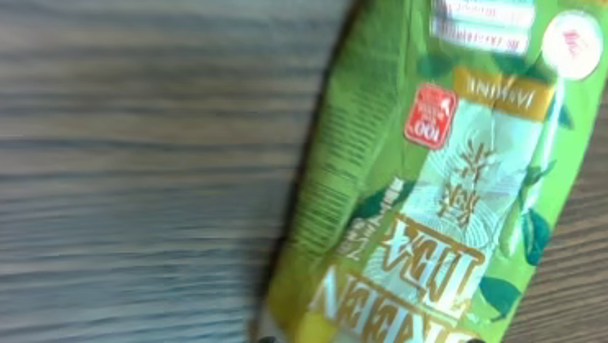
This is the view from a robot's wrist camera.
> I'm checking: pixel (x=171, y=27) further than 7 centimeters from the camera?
Yes.
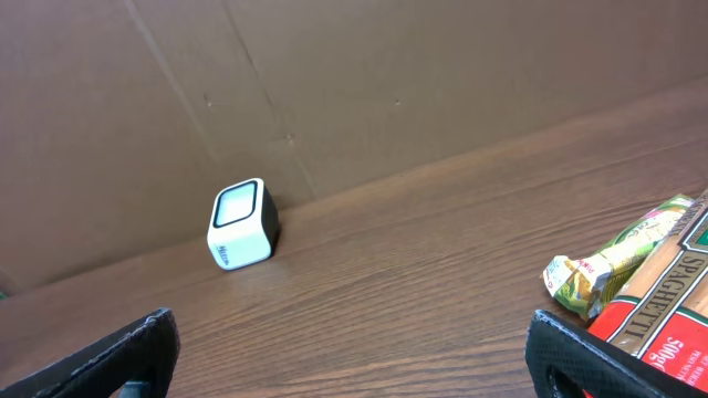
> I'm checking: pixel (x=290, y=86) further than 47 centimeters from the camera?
Yes.
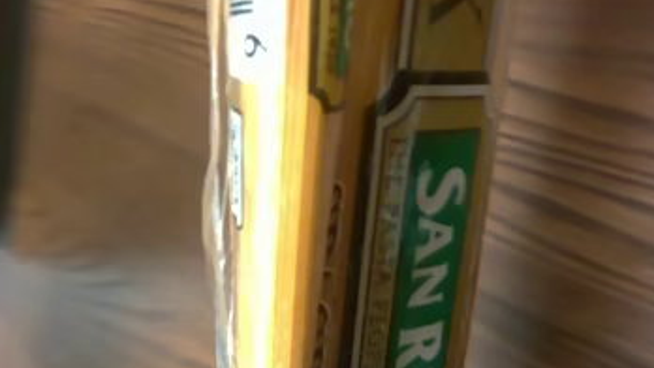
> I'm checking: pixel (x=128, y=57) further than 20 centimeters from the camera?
Yes.
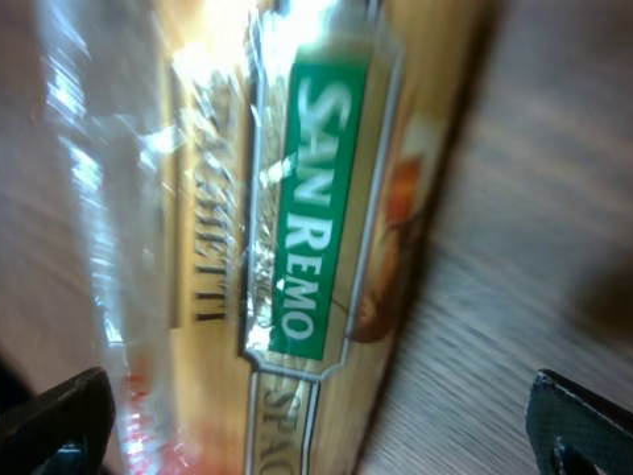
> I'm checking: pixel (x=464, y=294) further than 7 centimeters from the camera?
Yes.
